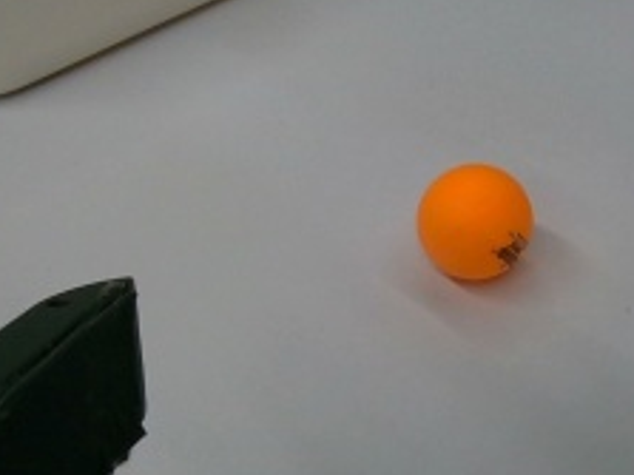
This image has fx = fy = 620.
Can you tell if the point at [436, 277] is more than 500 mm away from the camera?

No.

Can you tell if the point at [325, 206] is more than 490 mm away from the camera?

No.

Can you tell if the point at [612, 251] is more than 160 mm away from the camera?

Yes.

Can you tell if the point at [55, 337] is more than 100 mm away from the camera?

No.

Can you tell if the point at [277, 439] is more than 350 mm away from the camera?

No.

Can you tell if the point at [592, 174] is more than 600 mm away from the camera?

No.

